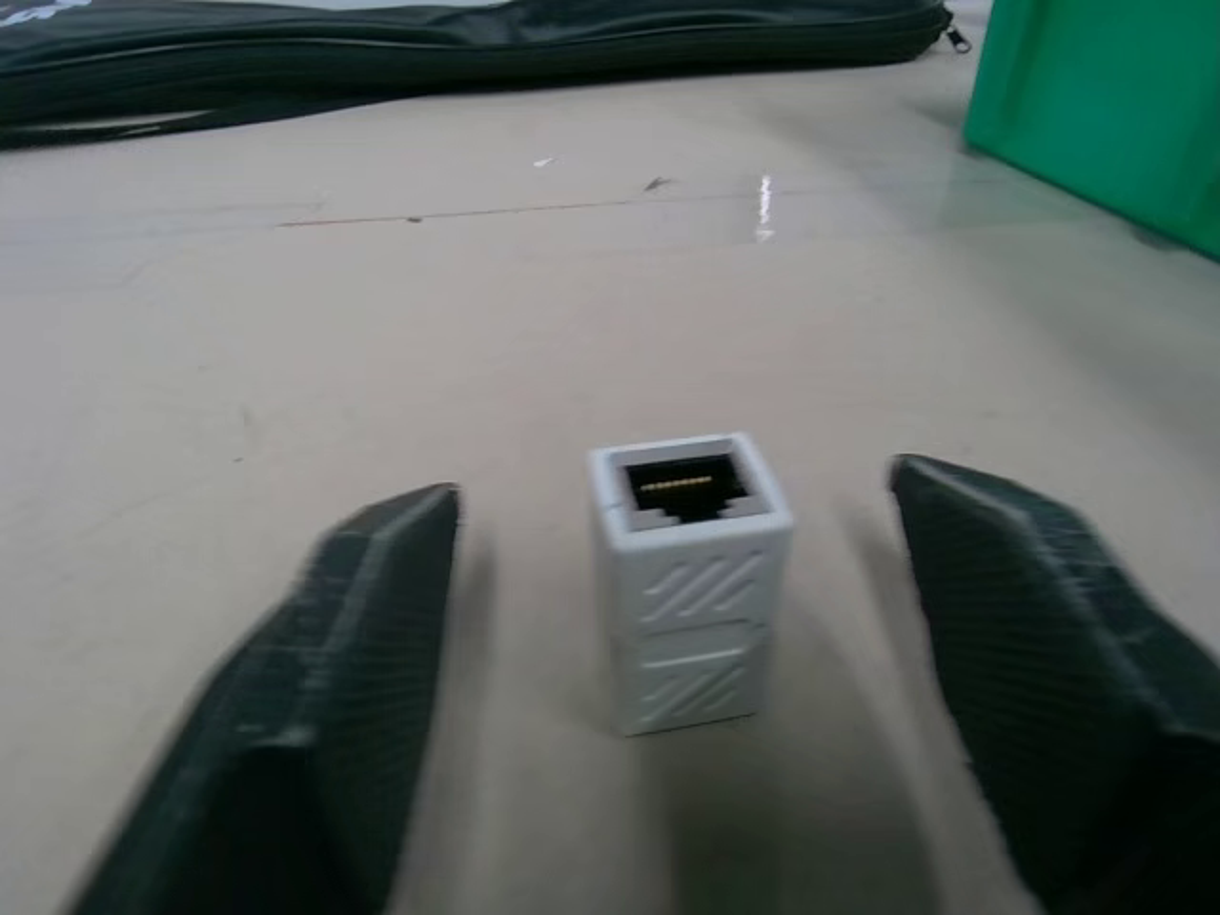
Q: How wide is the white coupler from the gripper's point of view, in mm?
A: 19 mm
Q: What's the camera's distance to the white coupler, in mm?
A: 81 mm
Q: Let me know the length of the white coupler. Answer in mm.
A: 34 mm
